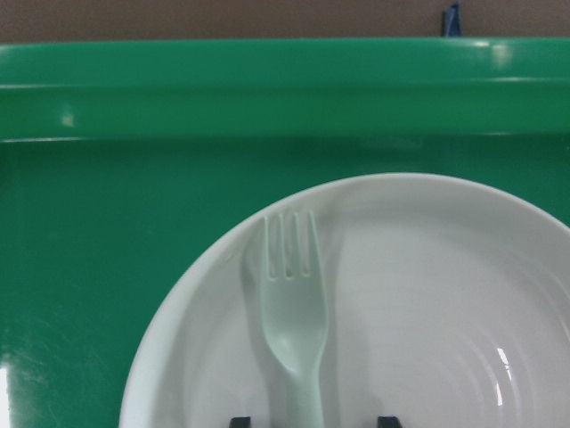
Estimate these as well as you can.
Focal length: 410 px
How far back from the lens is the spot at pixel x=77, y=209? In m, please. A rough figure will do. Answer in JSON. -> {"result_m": 0.15}
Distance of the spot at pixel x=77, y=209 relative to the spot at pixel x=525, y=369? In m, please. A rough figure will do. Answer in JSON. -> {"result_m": 0.17}
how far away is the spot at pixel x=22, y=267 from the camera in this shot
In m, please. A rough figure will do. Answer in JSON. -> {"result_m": 0.15}
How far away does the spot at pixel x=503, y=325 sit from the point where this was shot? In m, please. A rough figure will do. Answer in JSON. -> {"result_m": 0.15}
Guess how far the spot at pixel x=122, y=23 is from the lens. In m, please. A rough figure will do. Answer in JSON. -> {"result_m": 0.15}
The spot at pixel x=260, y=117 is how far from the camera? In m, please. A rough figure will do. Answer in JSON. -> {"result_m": 0.14}
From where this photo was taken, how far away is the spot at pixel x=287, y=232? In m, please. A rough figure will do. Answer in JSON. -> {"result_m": 0.14}
